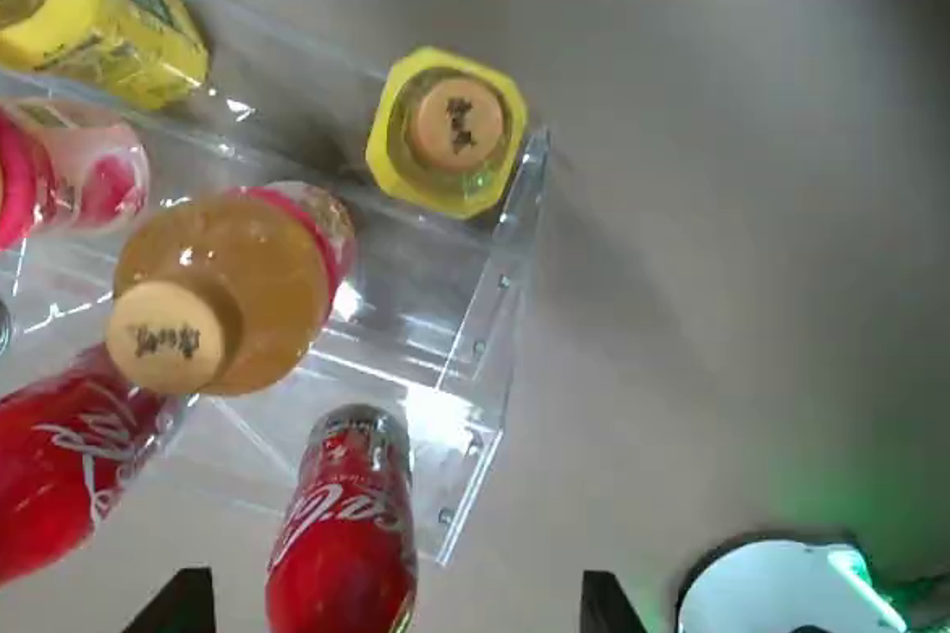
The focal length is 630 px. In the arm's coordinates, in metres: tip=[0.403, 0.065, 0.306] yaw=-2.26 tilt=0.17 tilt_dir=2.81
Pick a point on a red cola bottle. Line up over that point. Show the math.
Red cola bottle: pixel (340, 578)
Spot straight below the gripper: (404, 324)
Error right in the picture ≈ -0.019 m
Error up in the picture ≈ -0.019 m
Picture right, in the arm's axes = (cos(yaw), sin(yaw)) = (cos(-2.26), sin(-2.26)) = (-0.636, -0.772)
Picture up, in the arm's axes = (-sin(yaw), cos(yaw)) = (0.772, -0.636)
Move = error right * picture right + error up * picture up = -0.019 * (-0.636, -0.772) + (-0.019) * (0.772, -0.636) = (-0.003, 0.027) m
Target = tip + move = (0.403, 0.065) + (-0.003, 0.027) = (0.400, 0.092) m
Distance to move = sqrt((-0.003)^2 + 0.027^2) = 0.027 m
Lined up before the move (within 0.02 m)? 0.027 >= 0.02, so no
